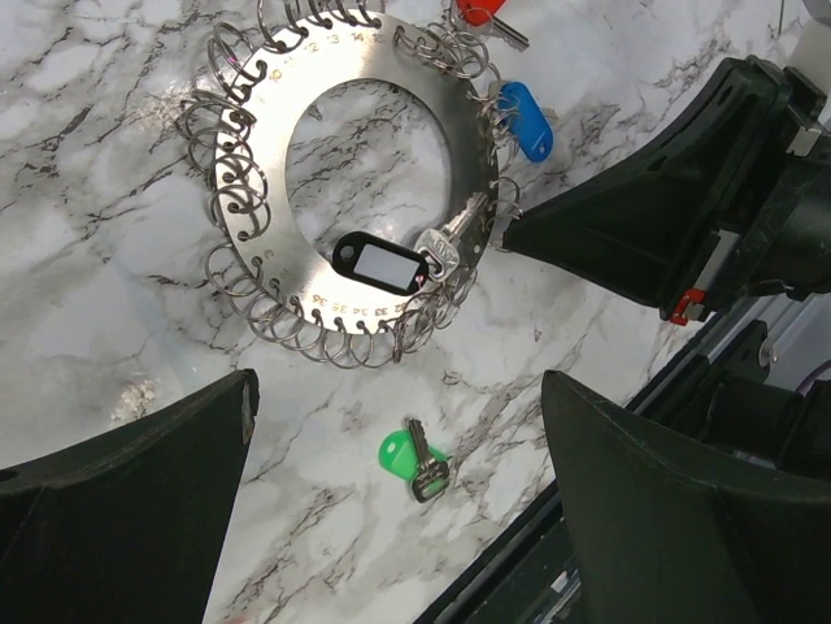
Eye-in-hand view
- Does the black tag @ x=383, y=263 stretch wider than 5 centimetres? Answer yes or no.
- No
- What depth does the camera see the black tag @ x=383, y=263 at? [centimetres] Roughly is fine. Say it as you would aloud.
- Twenty-three centimetres
- From the camera, how far is the green-headed key @ x=410, y=460? [centimetres] Roughly is fine. Say it as you would aloud.
- Twenty-seven centimetres
